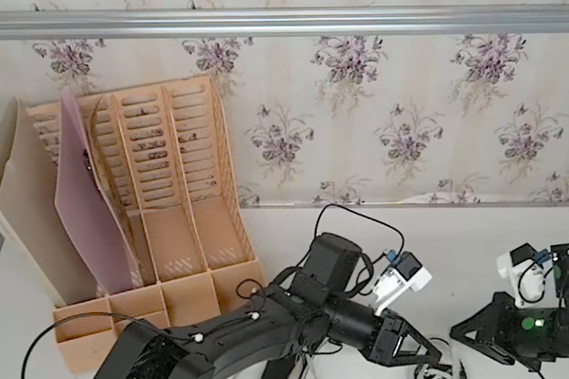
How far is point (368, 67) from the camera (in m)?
1.063
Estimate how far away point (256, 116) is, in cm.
112.9
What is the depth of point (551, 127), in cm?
115.4
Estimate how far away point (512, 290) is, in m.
0.751
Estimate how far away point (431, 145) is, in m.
1.187
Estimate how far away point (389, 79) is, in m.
1.076
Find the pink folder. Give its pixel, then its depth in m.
(112, 266), 0.971 m
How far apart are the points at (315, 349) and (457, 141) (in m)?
0.481
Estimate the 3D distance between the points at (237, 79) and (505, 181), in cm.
55.2
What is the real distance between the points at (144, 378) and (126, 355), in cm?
3.7
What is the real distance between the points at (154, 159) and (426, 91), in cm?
49.4
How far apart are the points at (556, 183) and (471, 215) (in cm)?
17.4
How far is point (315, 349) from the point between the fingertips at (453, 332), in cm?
23.9
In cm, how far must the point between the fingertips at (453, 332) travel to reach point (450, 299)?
27.7
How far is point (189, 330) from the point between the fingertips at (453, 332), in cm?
38.1
